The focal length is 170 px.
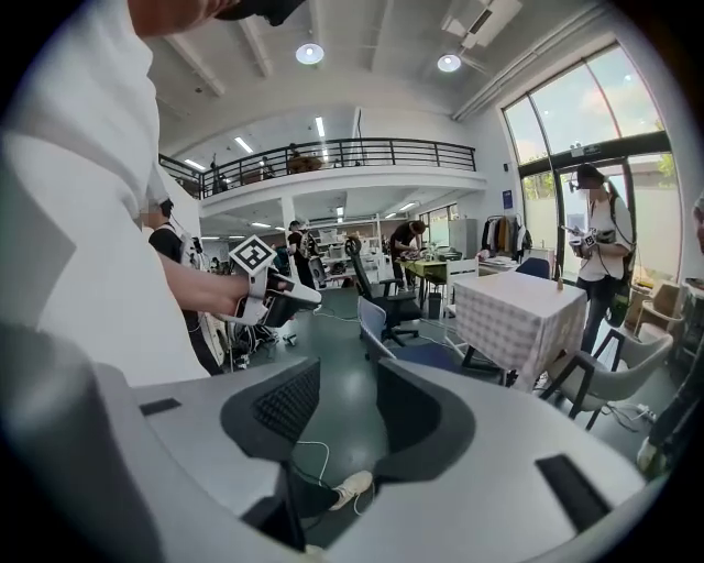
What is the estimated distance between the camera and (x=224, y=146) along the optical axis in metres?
4.252

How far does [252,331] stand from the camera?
166.6 cm

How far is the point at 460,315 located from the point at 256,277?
124.7cm

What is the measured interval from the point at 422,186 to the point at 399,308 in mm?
3917

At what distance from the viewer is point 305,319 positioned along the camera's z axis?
101.54 inches

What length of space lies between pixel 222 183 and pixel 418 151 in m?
5.580

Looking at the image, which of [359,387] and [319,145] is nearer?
[359,387]

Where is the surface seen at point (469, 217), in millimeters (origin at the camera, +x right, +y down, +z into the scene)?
(3875, -2044, 4596)

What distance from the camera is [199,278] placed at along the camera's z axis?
0.244 m

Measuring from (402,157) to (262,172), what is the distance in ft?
12.257

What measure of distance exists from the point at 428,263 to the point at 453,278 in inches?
26.68

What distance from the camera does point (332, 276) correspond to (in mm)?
4257

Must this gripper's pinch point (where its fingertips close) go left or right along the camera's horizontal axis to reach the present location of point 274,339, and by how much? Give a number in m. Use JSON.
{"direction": "left", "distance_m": 0.995}

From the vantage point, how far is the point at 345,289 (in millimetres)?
4028

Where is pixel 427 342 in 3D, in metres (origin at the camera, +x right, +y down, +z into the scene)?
(0.819, 0.679, 1.629)

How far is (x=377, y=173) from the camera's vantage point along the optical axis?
3.423 m

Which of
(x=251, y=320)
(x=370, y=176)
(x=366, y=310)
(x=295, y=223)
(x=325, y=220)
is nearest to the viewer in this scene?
(x=251, y=320)

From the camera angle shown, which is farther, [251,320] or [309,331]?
[309,331]

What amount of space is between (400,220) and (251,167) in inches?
227.21

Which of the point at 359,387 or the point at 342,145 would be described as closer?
the point at 359,387

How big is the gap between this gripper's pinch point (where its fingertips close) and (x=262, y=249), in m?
0.267

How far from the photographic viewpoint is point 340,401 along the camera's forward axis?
1066mm

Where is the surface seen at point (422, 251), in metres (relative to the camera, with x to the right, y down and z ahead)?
(1.099, -0.430, 2.404)

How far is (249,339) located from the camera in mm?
1623

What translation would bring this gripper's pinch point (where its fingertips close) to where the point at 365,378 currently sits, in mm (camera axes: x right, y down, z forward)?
(131, 785, 1167)

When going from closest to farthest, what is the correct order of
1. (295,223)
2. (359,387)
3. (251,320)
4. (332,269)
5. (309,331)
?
(251,320) < (359,387) < (309,331) < (295,223) < (332,269)

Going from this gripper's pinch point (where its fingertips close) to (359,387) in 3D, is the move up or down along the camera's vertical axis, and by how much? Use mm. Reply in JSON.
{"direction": "down", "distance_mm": 810}
